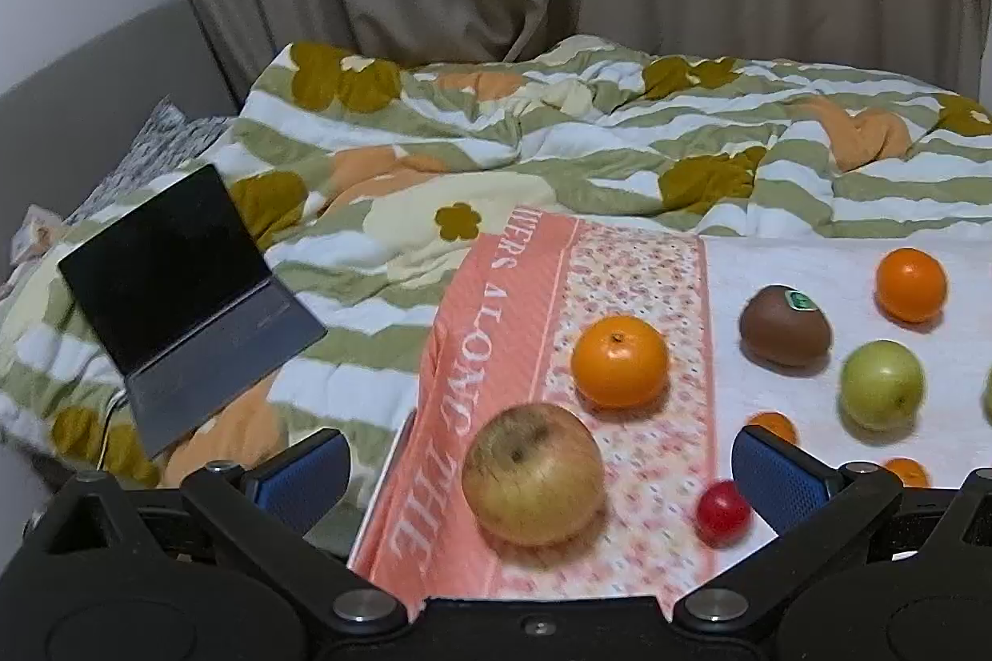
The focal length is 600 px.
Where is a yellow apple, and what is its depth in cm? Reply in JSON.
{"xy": [534, 474], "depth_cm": 26.9}
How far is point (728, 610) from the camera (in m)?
0.060
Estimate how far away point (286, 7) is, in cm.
136.8
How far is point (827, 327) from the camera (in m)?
0.355
